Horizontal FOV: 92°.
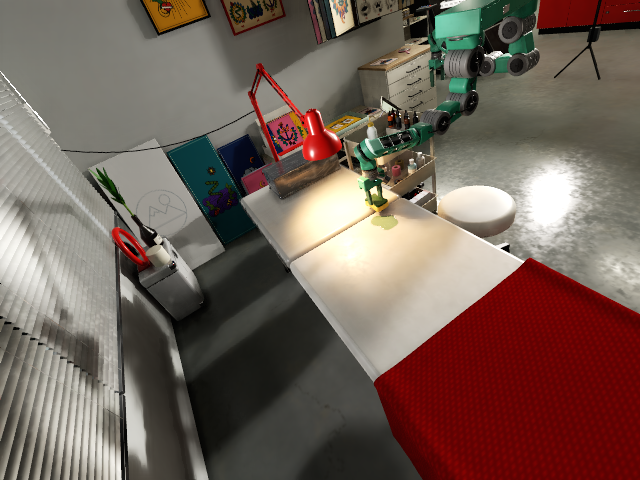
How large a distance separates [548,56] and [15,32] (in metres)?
5.186

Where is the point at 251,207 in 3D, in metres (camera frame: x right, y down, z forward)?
(-0.385, -0.182, 1.732)

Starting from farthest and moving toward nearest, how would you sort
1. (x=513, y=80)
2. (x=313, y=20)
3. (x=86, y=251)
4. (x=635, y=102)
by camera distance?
(x=513, y=80)
(x=635, y=102)
(x=313, y=20)
(x=86, y=251)

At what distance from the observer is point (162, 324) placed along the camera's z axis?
192.8 centimetres

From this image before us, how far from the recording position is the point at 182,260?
227.5 cm

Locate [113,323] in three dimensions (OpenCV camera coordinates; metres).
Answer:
(-0.808, 0.327, 1.207)

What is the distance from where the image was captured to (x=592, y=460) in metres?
0.594

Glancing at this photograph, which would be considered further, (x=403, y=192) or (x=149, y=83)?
(x=149, y=83)

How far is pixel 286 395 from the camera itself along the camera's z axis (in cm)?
151.3

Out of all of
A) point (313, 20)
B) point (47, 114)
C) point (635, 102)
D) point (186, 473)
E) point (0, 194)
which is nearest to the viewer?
point (0, 194)

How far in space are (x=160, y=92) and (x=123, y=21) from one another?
431 mm

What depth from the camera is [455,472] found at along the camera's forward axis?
2.076ft

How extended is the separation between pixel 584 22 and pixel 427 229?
16.616ft

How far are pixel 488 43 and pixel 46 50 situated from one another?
169.45 inches

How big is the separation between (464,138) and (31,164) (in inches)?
122.80

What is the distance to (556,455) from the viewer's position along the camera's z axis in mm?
613

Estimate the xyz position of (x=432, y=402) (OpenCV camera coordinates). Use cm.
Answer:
(27.1, 39.2, 74.4)

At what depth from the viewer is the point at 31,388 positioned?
0.681m

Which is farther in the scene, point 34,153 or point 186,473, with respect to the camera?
point 34,153

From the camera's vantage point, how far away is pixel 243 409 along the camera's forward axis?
151.9 centimetres

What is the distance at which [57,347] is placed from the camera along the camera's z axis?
0.835m

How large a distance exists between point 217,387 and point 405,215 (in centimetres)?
132.0

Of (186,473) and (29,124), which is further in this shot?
(29,124)
